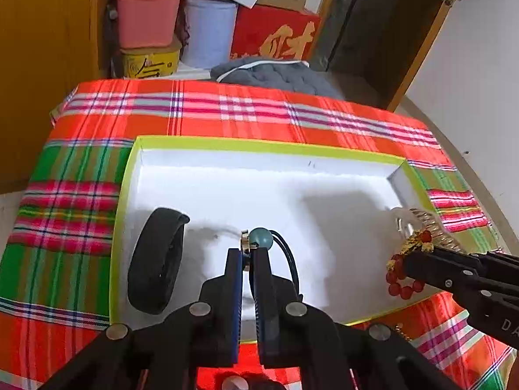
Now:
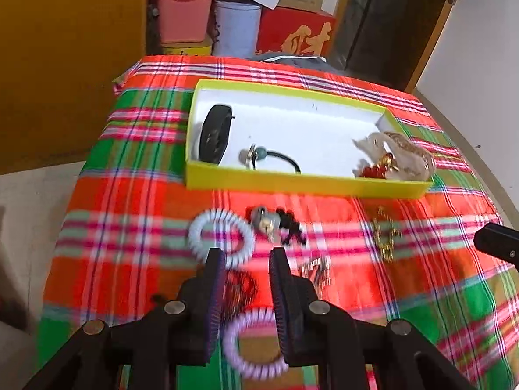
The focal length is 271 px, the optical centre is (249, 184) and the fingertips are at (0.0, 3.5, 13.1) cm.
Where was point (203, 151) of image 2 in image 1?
[136, 297]
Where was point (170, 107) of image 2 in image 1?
[99, 180]
